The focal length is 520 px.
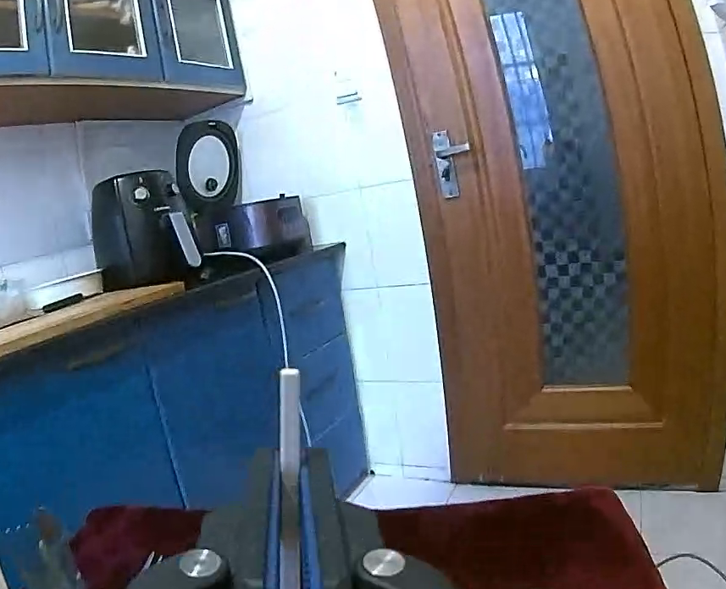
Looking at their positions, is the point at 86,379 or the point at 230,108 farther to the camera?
the point at 230,108

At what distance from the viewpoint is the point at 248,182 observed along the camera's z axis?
5.453ft

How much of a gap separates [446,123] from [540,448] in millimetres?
939

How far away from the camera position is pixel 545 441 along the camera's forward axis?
1398mm

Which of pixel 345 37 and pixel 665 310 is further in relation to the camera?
pixel 345 37

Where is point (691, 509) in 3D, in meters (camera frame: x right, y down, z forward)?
(0.946, 0.564, 1.151)

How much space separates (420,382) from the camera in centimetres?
156.9

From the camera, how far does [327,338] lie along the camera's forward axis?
4.961ft

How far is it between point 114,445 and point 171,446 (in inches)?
5.74

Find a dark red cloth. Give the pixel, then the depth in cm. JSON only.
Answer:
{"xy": [521, 547], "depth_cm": 39.7}

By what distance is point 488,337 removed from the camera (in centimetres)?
141.6

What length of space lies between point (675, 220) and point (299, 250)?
1.053 m

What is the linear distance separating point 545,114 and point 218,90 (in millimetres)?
939

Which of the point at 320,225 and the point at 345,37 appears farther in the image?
the point at 320,225

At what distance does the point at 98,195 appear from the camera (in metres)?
1.167

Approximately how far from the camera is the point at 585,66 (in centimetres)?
115.2

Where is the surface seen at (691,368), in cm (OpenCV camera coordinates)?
(89.4, 17.7, 118.6)

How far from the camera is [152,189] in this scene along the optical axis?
1.176 meters
